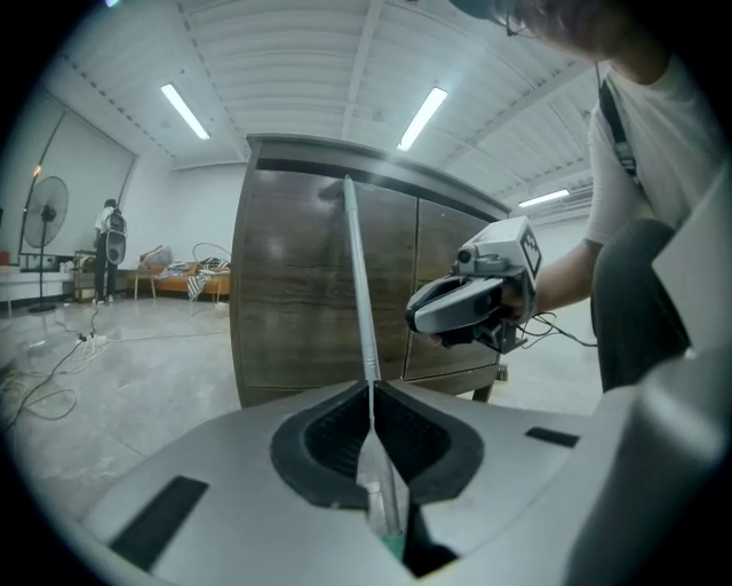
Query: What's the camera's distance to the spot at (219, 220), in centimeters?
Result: about 248.7 centimeters
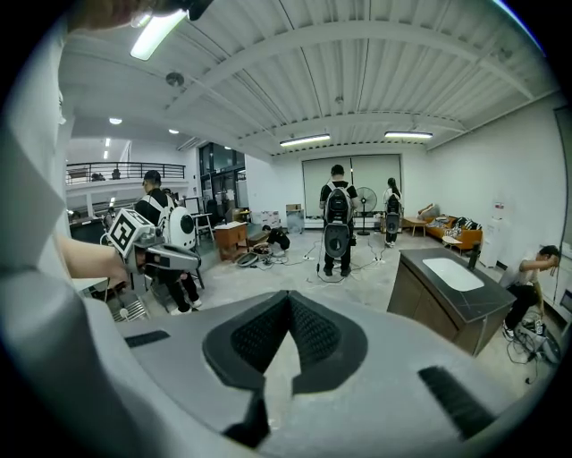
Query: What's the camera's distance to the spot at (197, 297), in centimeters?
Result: about 147.6 centimeters
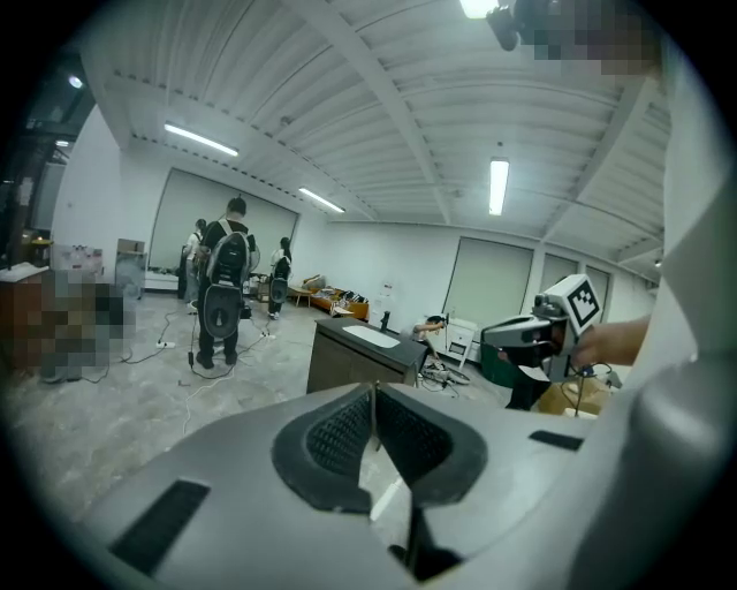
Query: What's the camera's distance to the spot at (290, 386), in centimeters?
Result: about 148.9 centimeters
